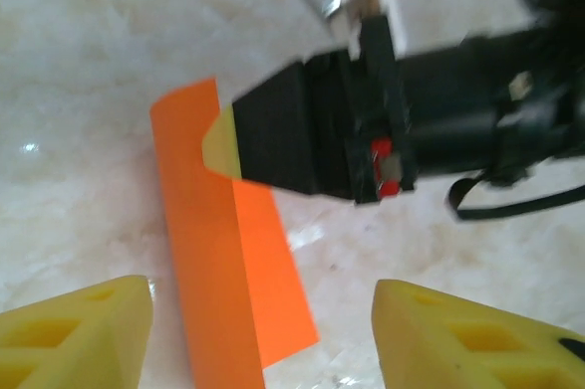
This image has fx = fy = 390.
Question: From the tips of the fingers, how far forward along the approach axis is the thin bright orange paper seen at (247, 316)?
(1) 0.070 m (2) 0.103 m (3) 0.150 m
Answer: (1)

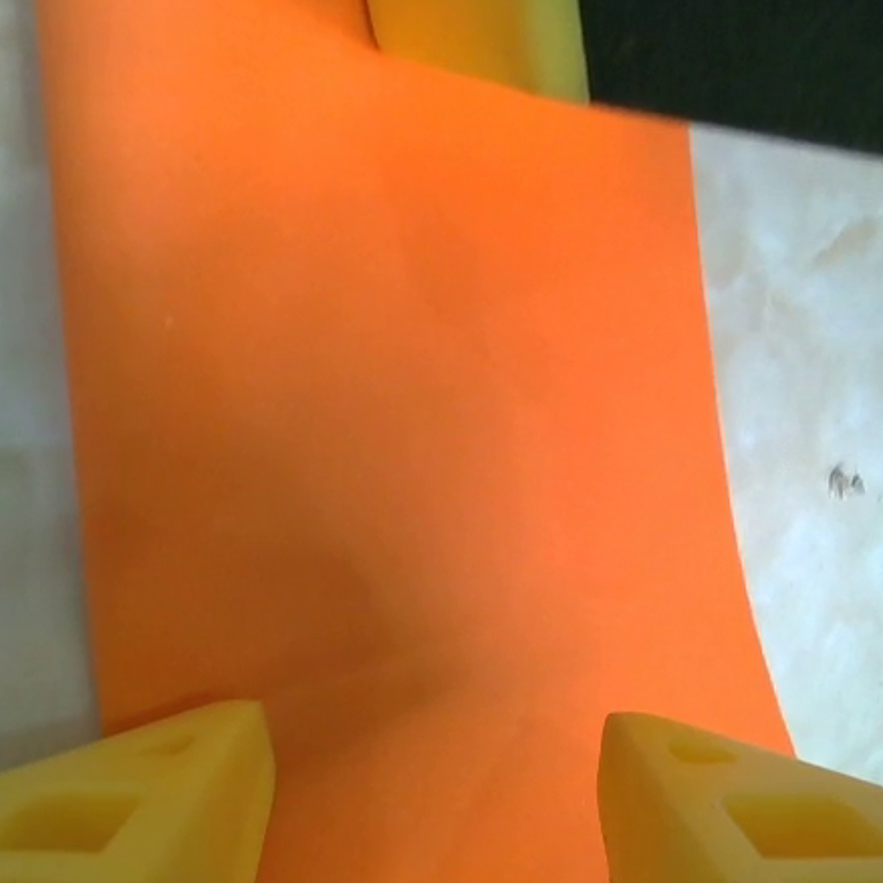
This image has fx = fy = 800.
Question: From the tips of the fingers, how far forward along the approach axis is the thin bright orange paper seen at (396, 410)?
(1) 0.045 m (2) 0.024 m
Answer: (2)

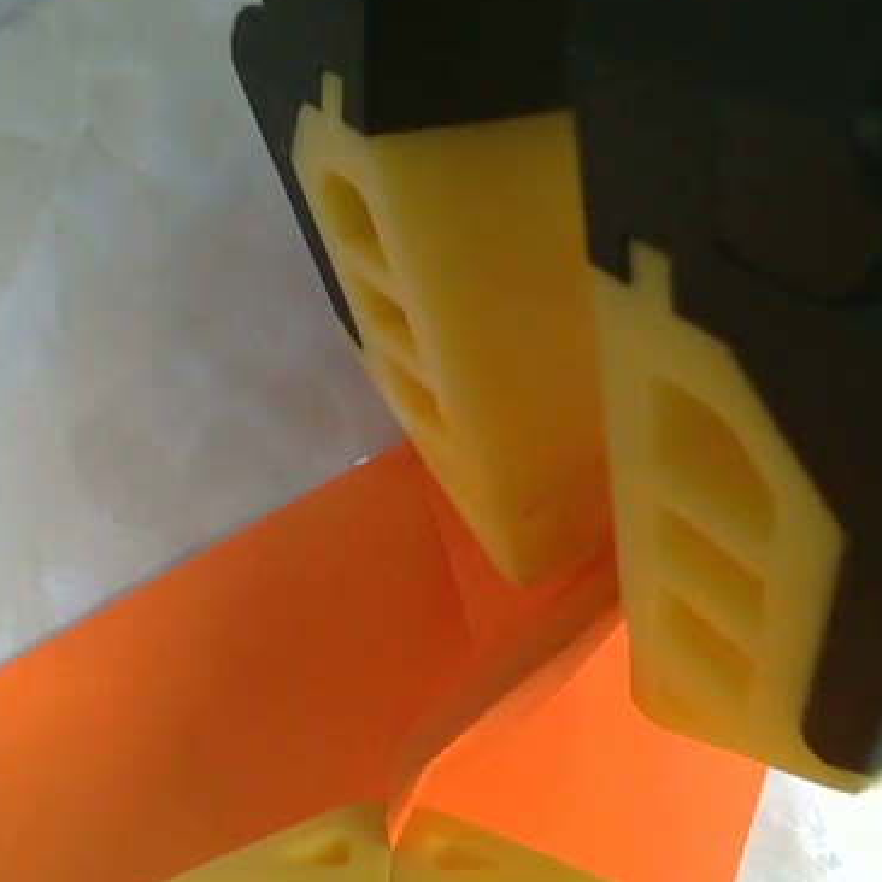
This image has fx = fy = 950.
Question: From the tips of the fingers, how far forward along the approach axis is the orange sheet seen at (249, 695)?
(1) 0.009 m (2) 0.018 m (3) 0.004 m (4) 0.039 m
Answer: (4)

